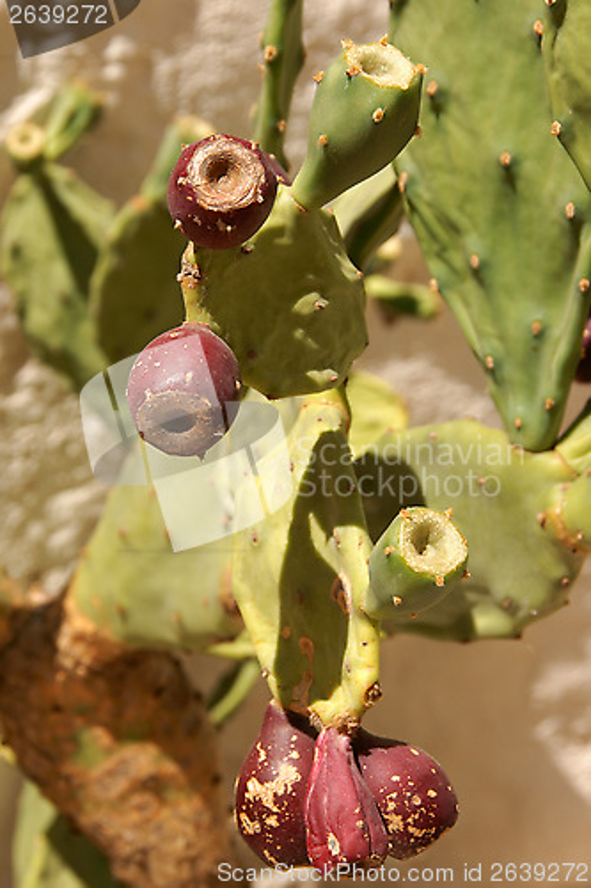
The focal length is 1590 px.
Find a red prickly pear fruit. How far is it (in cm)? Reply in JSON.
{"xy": [275, 789], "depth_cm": 67.2}
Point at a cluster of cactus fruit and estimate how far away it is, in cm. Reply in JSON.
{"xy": [338, 796], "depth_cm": 64.6}
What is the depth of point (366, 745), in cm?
67.4
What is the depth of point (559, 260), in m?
0.772
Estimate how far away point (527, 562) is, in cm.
82.0
